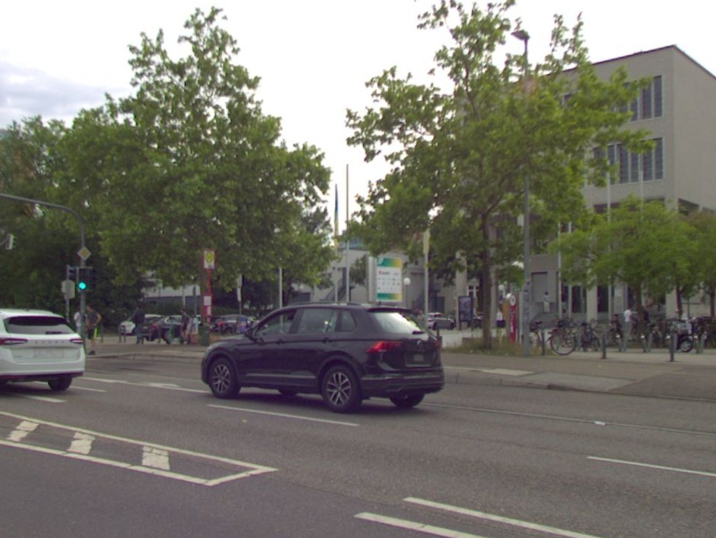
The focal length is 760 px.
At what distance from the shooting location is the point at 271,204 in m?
30.1

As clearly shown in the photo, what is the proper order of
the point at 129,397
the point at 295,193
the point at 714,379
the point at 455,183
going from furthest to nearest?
the point at 295,193
the point at 455,183
the point at 714,379
the point at 129,397

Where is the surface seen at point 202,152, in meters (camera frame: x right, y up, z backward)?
(-5.93, 4.32, -28.35)

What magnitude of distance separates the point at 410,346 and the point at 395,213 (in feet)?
33.6

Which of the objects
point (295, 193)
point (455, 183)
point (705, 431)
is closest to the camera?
point (705, 431)

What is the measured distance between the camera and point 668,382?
50.3 ft

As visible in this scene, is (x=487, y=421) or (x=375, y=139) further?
(x=375, y=139)

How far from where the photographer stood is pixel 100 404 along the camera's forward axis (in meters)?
11.2

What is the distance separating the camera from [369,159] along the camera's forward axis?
23.2 m

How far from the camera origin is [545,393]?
46.2ft

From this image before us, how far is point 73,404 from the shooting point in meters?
11.1

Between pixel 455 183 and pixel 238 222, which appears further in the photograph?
pixel 238 222

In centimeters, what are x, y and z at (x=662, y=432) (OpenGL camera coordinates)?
(380, -200, -997)

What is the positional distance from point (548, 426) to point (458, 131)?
14605 mm

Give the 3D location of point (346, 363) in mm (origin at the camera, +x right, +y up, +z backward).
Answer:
(-184, -1335, -11037)

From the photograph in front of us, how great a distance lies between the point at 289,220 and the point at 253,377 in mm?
20407

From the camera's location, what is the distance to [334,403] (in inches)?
476

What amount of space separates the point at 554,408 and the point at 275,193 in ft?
71.4

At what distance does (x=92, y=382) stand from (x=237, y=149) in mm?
18804

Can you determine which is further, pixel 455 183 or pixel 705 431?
pixel 455 183

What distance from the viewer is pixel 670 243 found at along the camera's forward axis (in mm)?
31627

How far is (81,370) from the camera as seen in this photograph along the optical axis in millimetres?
12206

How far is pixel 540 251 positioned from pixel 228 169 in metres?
11.7
